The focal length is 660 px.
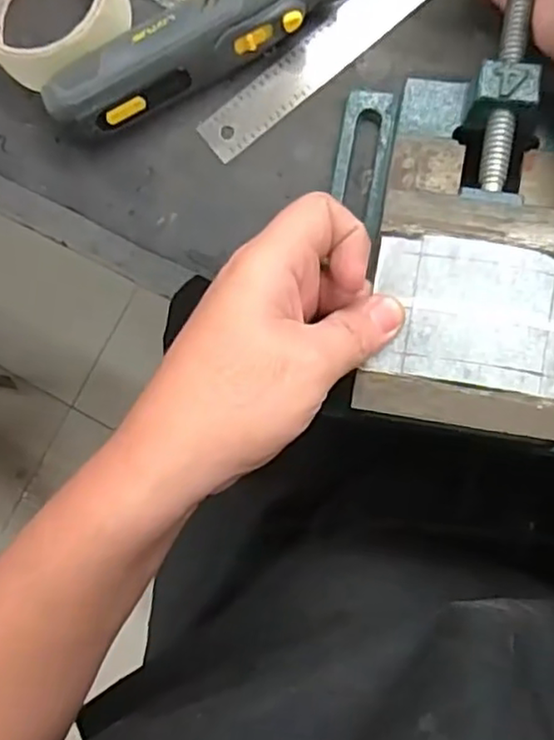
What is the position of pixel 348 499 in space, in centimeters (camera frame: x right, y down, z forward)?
(5.7, 10.3, 51.5)

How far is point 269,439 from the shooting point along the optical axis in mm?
270

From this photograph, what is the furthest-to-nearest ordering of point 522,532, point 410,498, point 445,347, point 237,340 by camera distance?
point 410,498
point 522,532
point 445,347
point 237,340

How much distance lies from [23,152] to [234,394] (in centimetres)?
24.5

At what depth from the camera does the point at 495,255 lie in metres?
0.31

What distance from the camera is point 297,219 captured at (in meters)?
0.29

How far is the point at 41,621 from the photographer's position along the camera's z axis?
28.5 cm

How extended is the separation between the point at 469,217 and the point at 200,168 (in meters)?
0.16

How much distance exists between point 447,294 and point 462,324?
16mm

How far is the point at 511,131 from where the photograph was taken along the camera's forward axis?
13.06 inches

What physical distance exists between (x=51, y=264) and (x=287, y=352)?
1.06m

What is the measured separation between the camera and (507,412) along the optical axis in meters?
0.31

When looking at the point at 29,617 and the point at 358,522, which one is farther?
the point at 358,522

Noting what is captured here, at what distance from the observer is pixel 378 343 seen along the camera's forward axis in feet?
1.01

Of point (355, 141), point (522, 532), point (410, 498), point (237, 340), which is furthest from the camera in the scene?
point (410, 498)

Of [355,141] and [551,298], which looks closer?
[551,298]

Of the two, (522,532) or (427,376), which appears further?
(522,532)

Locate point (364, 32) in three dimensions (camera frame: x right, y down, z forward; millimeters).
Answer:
(55, -206, 417)

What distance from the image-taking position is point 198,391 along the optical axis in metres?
0.26

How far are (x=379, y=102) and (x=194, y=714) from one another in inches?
12.68

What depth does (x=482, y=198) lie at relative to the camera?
324 millimetres

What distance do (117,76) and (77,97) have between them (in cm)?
2.5

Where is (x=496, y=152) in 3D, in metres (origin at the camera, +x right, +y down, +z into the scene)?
(0.109, -0.107, 0.331)
